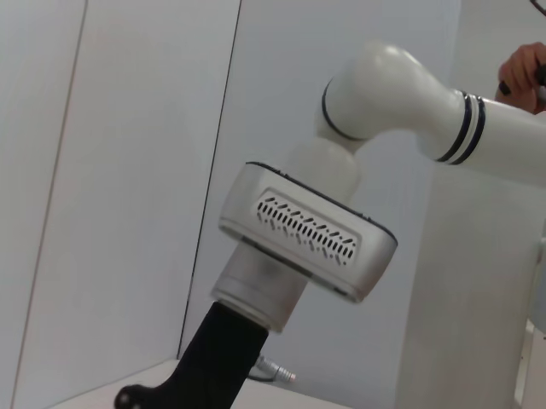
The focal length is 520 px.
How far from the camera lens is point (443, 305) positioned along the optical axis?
1855 millimetres

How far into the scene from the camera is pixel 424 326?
6.092 feet

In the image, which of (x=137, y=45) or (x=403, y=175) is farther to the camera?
(x=403, y=175)

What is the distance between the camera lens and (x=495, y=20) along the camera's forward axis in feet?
6.111

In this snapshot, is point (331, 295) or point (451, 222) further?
point (451, 222)

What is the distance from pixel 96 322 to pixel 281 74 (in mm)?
561

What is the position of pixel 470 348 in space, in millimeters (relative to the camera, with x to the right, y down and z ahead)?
(715, 501, 1846)

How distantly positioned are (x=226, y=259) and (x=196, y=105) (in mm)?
290

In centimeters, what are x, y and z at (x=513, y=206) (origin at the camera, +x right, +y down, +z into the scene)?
(85.3, -0.1, 181.9)

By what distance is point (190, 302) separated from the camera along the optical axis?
3.217 feet

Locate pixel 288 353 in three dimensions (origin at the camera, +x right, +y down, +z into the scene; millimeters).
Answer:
(39, 263, 933)

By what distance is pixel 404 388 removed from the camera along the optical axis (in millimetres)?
1850

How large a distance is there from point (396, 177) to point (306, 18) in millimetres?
348

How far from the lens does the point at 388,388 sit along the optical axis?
0.901 metres

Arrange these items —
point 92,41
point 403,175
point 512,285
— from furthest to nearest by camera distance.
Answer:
1. point 512,285
2. point 403,175
3. point 92,41

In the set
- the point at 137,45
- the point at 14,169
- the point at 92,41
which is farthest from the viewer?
the point at 137,45

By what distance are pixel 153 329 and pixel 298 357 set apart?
260mm

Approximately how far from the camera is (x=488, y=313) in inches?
72.63

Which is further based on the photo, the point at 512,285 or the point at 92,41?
the point at 512,285

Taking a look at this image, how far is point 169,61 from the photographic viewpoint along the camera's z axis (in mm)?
798

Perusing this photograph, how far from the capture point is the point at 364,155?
942 millimetres

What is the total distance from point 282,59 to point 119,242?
1.593 feet

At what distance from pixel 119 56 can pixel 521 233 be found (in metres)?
1.603
